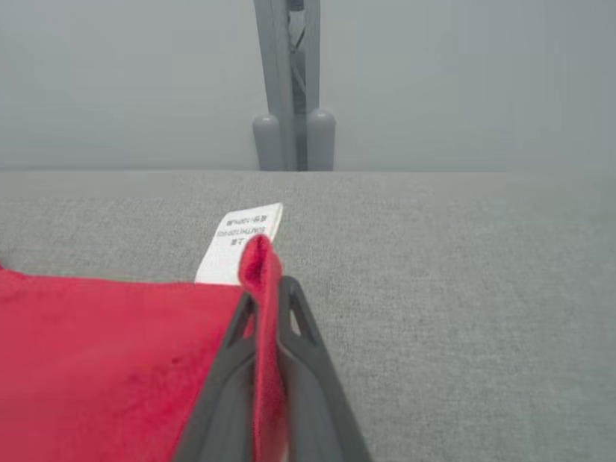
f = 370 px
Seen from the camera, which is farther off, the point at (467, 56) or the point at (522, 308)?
The point at (467, 56), I'd say.
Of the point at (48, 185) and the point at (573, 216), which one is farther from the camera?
I think the point at (48, 185).
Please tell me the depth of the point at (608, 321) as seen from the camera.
Approximately 7.5 inches.
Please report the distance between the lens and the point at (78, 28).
I'd say 15.6 inches.
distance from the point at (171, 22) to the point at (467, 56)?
roughly 12.2 inches
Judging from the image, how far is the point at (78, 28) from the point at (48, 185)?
Just about 8.5 inches.
